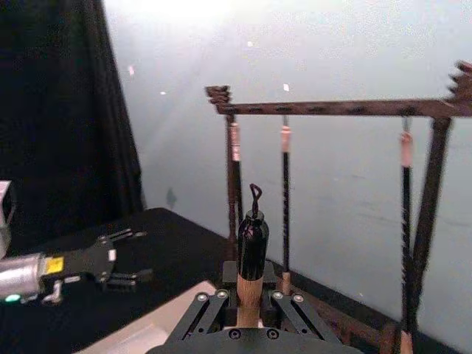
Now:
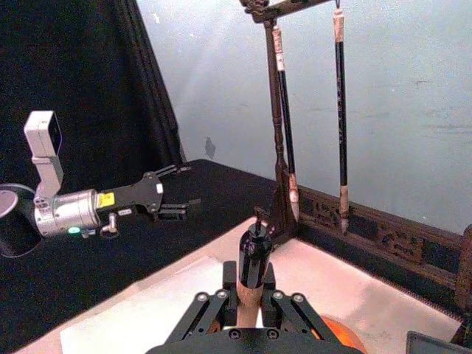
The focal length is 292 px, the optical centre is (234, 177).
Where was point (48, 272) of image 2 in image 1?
out of view
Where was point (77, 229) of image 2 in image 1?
[17, 297]
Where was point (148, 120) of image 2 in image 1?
[111, 164]
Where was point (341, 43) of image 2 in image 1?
[286, 153]
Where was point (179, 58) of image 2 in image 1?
[149, 111]
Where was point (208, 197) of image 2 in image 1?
[163, 253]
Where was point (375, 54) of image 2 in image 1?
[322, 146]
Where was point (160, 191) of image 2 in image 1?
[112, 258]
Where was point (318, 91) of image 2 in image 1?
[273, 166]
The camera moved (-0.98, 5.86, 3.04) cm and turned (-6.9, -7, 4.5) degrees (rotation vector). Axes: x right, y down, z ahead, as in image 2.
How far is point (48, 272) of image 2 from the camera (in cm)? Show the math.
Same point in image 1: out of view, so can't triangulate
Depth by eye ≈ 53.8 cm
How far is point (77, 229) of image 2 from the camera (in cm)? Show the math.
Same point in image 1: (17, 297)
Lens distortion: small
With the camera's turn undone = (17, 297) rotated by (6.9, 7, -4.5) degrees = (83, 264)
Parallax in y = 264 - 229 = 35 px
Pixels from centre = 264 - 177 = 87 px
Depth = (focal length * move down - pixels from centre * move ahead) / parallax = (292 * 5.86 - 87 * 3.04) / 35 = (1711.12 - 264.48) / 35 = 1446.64 / 35 = 41.3 cm
